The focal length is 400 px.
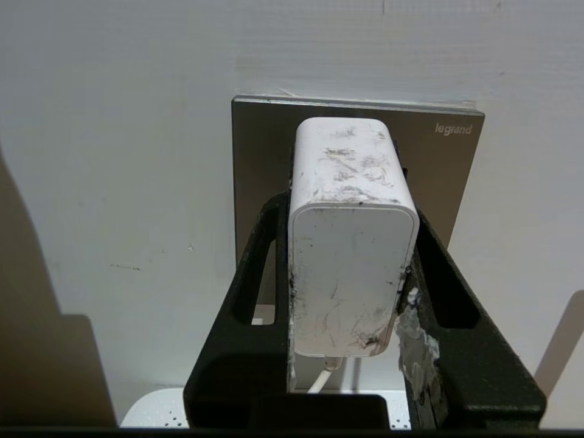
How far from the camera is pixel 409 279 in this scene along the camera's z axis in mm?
101

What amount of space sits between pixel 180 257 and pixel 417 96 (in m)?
0.12

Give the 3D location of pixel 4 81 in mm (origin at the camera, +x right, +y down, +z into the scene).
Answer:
(-100, -48, 140)

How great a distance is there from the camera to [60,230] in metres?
0.17

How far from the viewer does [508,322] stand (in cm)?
18.7

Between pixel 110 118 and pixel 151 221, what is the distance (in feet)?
0.14

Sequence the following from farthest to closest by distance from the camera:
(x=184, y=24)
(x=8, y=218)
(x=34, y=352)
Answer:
(x=34, y=352), (x=8, y=218), (x=184, y=24)

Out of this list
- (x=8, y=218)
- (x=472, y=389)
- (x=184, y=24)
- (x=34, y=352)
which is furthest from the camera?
(x=34, y=352)

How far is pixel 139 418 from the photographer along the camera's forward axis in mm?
204

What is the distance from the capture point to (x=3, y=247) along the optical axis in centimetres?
17.4

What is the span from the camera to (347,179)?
96 millimetres

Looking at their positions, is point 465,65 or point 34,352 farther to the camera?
point 34,352

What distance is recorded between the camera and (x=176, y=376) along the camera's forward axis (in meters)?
0.21

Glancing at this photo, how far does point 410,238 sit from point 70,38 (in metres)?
0.13

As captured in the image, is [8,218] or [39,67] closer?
[39,67]

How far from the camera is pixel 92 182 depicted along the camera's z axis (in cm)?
15.7

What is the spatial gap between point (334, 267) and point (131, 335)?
5.57 inches

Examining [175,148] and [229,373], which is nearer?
[229,373]

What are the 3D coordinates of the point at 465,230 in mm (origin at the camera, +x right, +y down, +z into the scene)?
(73, 5, 162)

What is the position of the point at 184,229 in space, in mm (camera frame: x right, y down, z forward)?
(-45, 4, 166)

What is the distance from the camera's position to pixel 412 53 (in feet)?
0.43

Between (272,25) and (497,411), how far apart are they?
12.2 cm

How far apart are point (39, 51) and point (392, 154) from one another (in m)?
0.12
